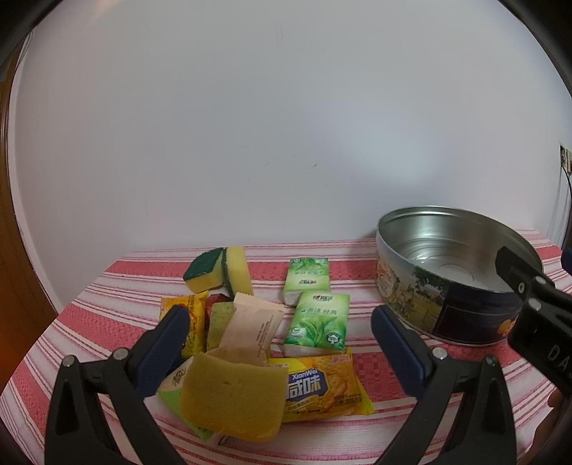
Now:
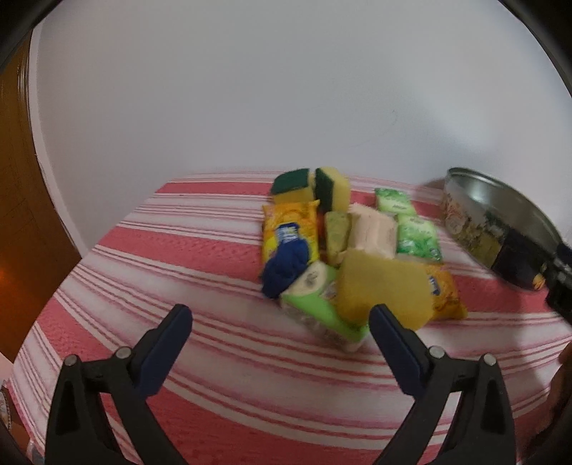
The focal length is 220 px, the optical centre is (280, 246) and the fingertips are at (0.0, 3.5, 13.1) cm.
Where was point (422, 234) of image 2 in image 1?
[322, 315]
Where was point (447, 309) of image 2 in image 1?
[335, 410]
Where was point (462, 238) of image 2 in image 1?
[393, 302]
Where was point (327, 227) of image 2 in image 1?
[210, 321]
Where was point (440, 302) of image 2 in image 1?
[324, 404]
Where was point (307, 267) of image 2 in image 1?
[182, 363]
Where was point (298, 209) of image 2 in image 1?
[185, 302]
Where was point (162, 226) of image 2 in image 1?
[101, 309]
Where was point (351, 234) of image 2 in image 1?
[225, 330]
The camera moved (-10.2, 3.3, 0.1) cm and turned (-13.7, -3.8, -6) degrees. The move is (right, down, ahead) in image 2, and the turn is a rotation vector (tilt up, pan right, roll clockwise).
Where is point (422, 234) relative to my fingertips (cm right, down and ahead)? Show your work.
In image 1: (322, 315)
Lens distortion: too large to triangulate
Depth by eye ≈ 20.0 cm
Right of the camera ≈ 15.2 cm
Down from the camera ≈ -1.3 cm
Offset = (right, down, depth) - fingertips = (15.2, -1.3, 20.0) - (0.0, 3.5, 13.1) = (15.2, -4.8, 6.9) cm
Would the fingertips close on that exact spot? no
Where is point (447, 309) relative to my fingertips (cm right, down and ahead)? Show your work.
In image 1: (335, 410)
Lens distortion: too large to triangulate
Depth by eye ≈ 14.0 cm
Right of the camera ≈ 14.1 cm
Down from the camera ≈ 5.3 cm
Offset = (right, down, depth) - fingertips = (14.1, 5.3, 14.0) - (0.0, 3.5, 13.1) = (14.1, 1.8, 0.9) cm
Would the fingertips close on that exact spot? no
